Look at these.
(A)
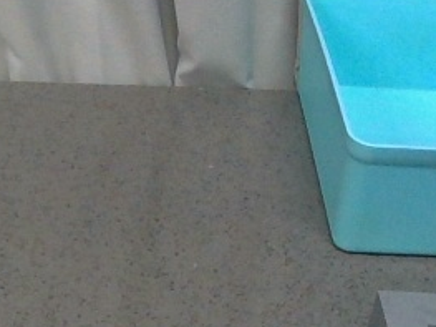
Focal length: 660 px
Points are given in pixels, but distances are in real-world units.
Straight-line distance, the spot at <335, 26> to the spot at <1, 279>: 14.7 inches.
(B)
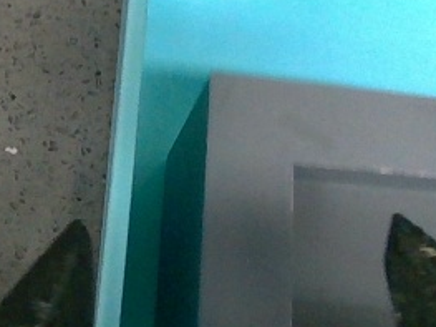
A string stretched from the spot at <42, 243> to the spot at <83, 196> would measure 0.8 inches.
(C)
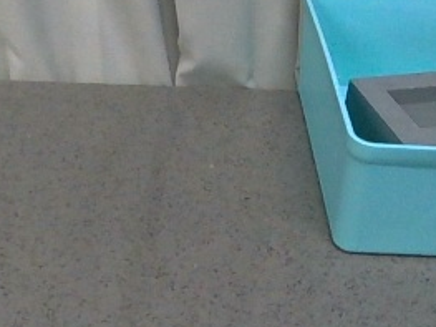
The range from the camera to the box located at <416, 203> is 17.5 inches.
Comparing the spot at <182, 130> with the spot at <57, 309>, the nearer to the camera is the spot at <57, 309>.
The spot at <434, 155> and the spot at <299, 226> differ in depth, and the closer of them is the spot at <434, 155>.
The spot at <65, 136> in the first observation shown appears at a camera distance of 22.4 inches.
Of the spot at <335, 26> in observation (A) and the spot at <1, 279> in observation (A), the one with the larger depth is the spot at <335, 26> in observation (A).
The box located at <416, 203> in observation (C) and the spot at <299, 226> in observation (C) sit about 3.6 inches from each other.
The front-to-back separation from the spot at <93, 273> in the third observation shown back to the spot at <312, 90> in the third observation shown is 4.3 inches.
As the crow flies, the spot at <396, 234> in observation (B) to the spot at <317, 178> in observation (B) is 2.3 inches.
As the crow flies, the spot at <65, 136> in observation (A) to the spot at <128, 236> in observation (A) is 5.4 inches.
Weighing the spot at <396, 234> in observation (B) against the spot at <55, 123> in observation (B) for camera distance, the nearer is the spot at <396, 234> in observation (B).
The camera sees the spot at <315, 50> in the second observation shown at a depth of 10.3 inches.
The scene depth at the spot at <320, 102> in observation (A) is 20.4 inches.
